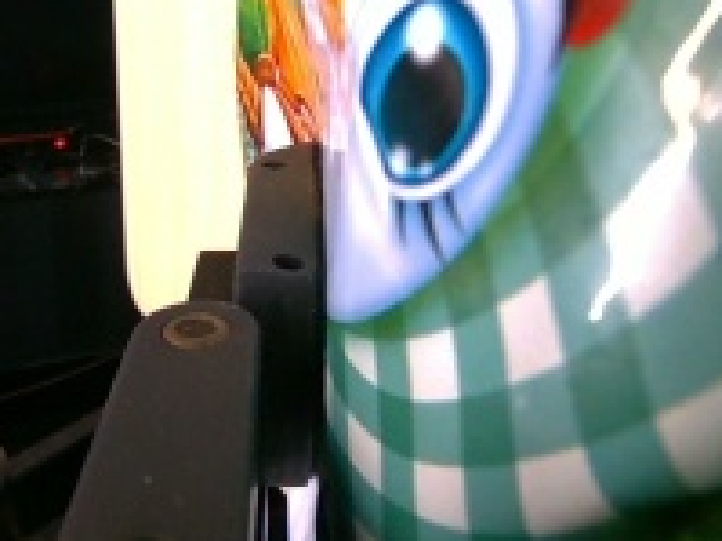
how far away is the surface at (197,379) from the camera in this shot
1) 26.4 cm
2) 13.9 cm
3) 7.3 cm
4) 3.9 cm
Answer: 3) 7.3 cm
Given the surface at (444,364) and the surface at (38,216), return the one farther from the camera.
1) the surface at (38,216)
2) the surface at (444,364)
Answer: 1) the surface at (38,216)
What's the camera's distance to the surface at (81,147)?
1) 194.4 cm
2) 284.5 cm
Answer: 1) 194.4 cm
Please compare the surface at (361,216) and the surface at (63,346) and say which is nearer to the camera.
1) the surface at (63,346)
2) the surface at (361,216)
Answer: 2) the surface at (361,216)
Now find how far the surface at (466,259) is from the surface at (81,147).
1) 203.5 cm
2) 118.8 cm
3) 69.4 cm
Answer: 1) 203.5 cm
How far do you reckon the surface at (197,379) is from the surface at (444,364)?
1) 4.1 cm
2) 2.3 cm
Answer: 2) 2.3 cm
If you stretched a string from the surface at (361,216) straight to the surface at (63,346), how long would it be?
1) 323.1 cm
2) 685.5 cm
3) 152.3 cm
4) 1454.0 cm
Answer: 3) 152.3 cm
